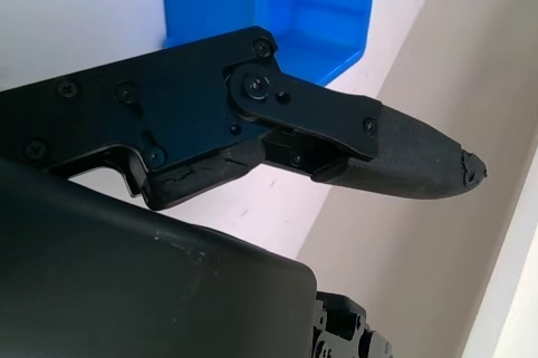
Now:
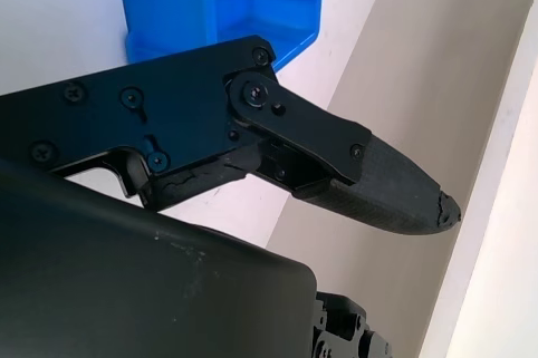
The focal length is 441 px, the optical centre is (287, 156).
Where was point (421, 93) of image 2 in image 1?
[458, 120]
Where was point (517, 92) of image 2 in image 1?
out of view
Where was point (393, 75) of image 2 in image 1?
[429, 100]
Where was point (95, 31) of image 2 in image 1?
[132, 34]
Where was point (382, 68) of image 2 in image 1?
[417, 92]
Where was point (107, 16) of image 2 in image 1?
[146, 18]
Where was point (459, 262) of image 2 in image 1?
[497, 305]
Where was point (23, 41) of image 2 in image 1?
[56, 40]
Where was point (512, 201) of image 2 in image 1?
out of view
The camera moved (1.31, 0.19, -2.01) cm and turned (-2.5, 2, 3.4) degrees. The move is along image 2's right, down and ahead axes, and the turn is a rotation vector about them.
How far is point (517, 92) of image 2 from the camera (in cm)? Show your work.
Match in image 1: out of view, so can't triangulate
Estimated depth ≈ 40.9 cm
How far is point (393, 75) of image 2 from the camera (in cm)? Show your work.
Match in image 1: (429, 100)
Lens distortion: small
Without the rotation = (429, 100) rotated by (2.5, -2, -3.4) degrees = (409, 73)
Parallax in x = 409 - 393 = 16 px
Pixels from centre = 409 - 287 = 122 px
Depth = (focal length * move right - pixels from centre * move ahead) / parallax = (441 * 1.31 - 122 * (-2.01)) / 16 = (577.71 - (-245.22)) / 16 = 822.93 / 16 = 51.4 cm
